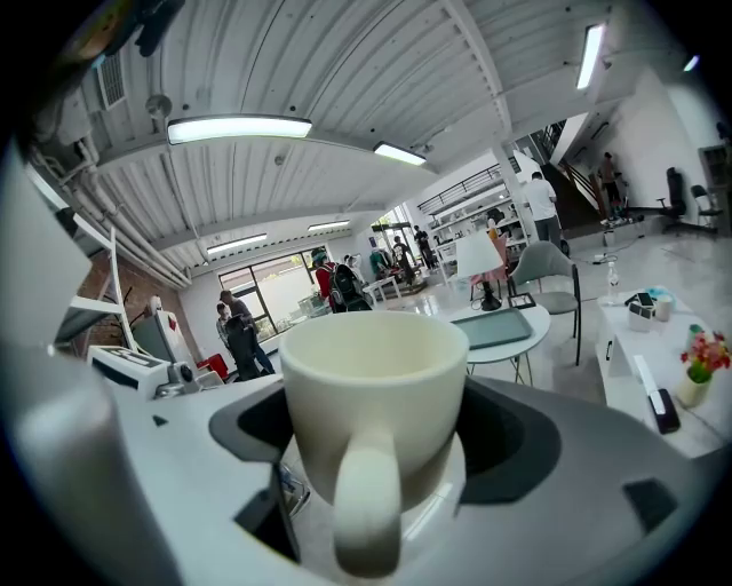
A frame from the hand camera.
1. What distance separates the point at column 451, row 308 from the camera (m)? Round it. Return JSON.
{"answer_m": 2.7}
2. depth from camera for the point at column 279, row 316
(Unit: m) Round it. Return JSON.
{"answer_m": 4.7}
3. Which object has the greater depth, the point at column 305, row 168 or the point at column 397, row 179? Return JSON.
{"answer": "point at column 397, row 179"}
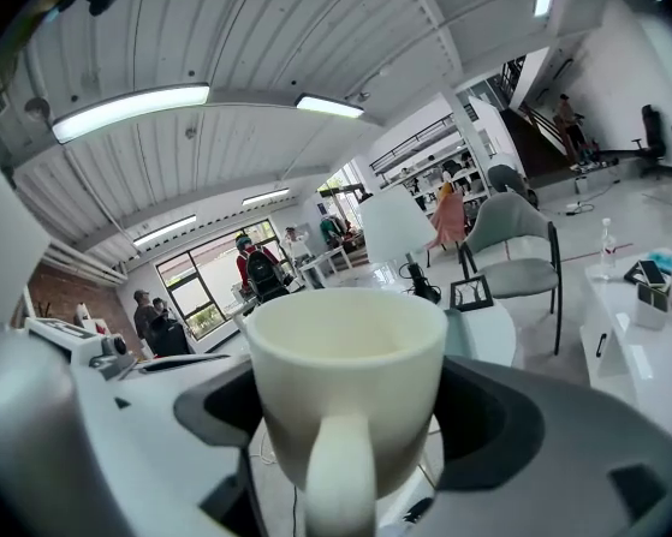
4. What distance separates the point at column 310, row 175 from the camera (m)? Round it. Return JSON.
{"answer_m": 4.2}
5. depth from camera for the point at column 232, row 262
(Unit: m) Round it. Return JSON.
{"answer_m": 4.6}
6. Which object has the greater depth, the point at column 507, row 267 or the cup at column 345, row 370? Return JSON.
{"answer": "point at column 507, row 267"}
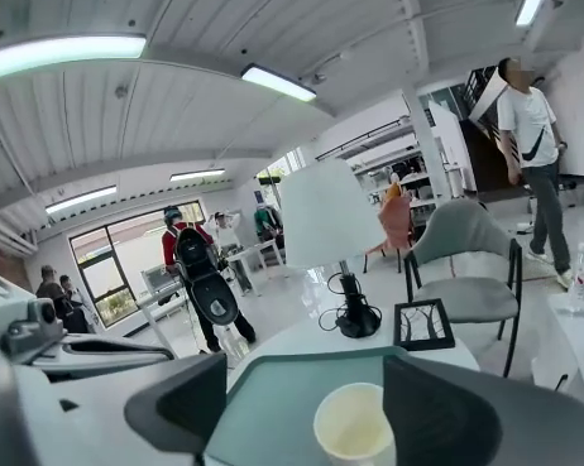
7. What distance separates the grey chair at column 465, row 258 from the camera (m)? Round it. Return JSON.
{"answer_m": 1.7}
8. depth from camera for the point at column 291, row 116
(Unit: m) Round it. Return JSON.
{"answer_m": 3.5}
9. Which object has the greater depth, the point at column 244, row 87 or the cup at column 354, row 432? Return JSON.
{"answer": "point at column 244, row 87"}
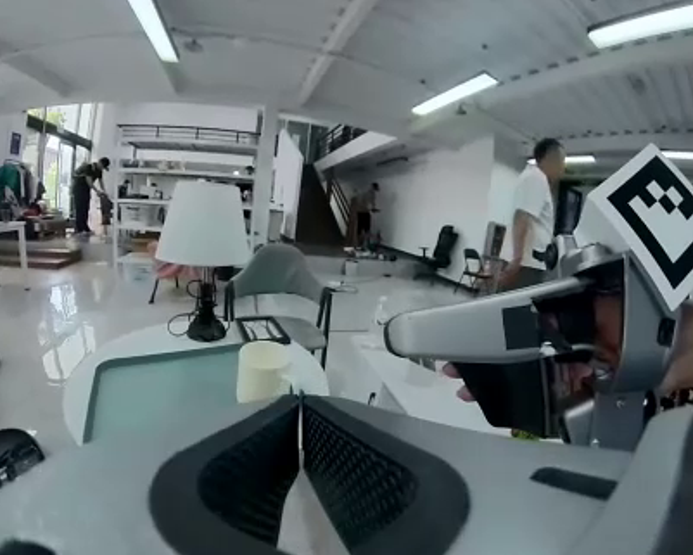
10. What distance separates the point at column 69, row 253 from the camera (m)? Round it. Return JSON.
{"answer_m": 2.5}
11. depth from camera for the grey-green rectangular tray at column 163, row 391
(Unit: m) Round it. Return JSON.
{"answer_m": 0.4}
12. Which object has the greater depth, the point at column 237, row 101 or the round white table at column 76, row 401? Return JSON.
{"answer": "point at column 237, row 101"}
